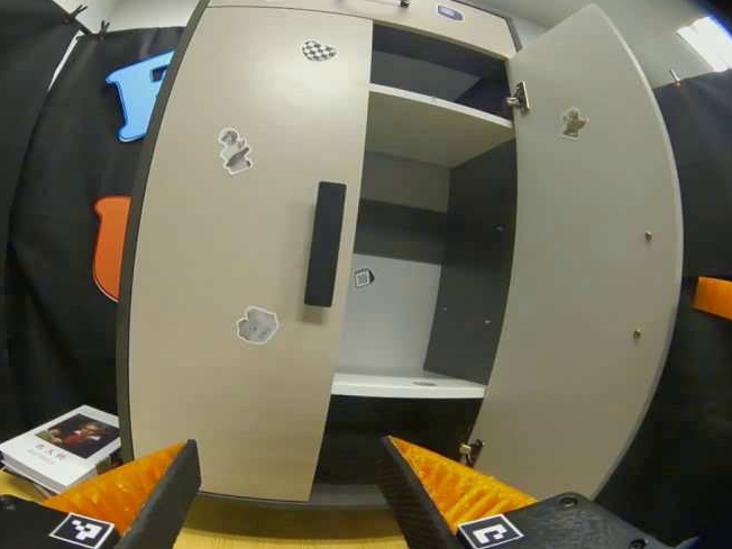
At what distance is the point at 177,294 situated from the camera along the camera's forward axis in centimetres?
35.4

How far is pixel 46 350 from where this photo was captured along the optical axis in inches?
23.40

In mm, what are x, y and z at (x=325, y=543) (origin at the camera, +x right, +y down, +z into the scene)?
(-42, 521, 449)

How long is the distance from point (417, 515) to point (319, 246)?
303mm

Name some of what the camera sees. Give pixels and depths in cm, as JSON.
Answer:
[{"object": "dark vertical handle", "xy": [323, 244], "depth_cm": 36.4}]

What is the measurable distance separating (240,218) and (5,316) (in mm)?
736

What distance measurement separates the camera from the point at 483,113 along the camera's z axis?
459 millimetres

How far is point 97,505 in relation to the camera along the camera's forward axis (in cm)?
6.3

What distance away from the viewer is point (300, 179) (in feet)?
1.231

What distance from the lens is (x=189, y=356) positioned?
1.179 ft

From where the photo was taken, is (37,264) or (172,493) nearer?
(172,493)

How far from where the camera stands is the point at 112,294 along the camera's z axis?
67.2cm

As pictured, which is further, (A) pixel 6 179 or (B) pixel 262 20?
(A) pixel 6 179

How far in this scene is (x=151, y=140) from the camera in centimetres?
33.5

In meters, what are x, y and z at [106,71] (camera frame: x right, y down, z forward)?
(-0.671, -0.667, 0.642)

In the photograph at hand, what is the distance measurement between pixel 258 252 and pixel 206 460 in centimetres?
31.1

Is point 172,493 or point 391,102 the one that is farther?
point 391,102

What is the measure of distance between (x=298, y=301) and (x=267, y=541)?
48.2 cm
